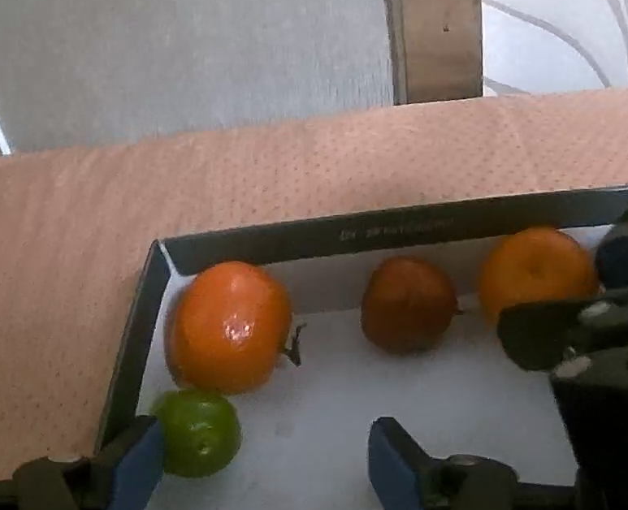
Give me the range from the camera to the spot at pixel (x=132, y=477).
10.8 cm
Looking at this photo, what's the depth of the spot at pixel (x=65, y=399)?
20.7 cm
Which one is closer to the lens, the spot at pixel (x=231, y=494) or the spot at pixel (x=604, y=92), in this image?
the spot at pixel (x=231, y=494)
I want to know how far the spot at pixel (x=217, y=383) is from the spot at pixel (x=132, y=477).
7.3 cm
